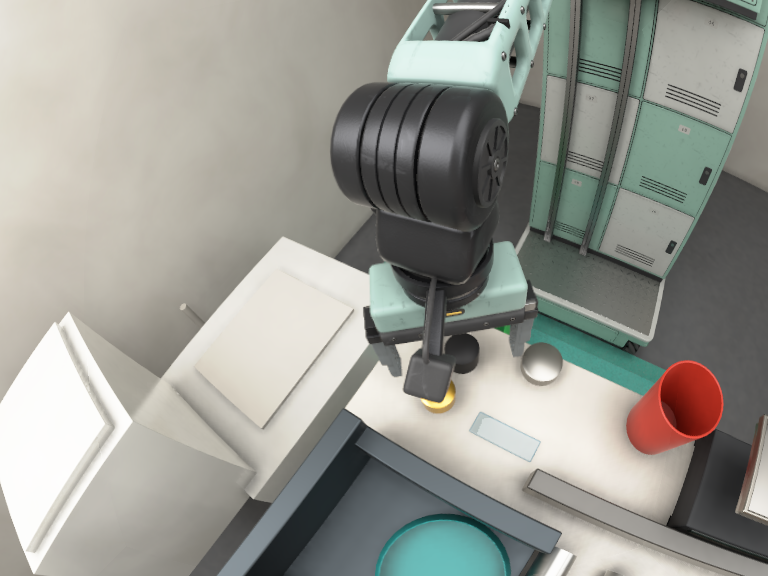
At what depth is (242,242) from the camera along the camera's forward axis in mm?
1229

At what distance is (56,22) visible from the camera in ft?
1.528

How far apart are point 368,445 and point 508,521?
5.00 inches

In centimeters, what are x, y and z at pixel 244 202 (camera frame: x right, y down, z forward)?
(-45.5, -27.9, 117.1)

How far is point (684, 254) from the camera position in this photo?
4.382ft

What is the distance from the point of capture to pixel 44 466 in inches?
14.07

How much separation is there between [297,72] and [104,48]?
650mm

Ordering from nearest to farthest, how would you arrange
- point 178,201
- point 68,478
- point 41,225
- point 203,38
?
point 68,478 < point 41,225 < point 203,38 < point 178,201

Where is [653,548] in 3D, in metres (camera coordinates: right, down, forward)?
(0.249, 0.240, 0.231)

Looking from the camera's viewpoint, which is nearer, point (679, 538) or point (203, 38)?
point (679, 538)

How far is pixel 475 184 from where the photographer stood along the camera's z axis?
161mm

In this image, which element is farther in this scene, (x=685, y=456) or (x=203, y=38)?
(x=203, y=38)

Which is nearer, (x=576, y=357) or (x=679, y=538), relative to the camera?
(x=679, y=538)

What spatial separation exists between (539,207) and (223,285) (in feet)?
3.687

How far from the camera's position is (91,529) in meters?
0.368

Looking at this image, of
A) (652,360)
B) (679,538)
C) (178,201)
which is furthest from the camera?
(652,360)

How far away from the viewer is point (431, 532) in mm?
291

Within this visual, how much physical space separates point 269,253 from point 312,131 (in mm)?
530

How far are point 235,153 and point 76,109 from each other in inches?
20.38

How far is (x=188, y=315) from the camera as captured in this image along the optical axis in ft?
3.338

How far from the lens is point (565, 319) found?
1.215 m

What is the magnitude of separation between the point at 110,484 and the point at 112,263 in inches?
26.46

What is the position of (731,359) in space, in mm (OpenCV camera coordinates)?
(1348, 277, 1030)
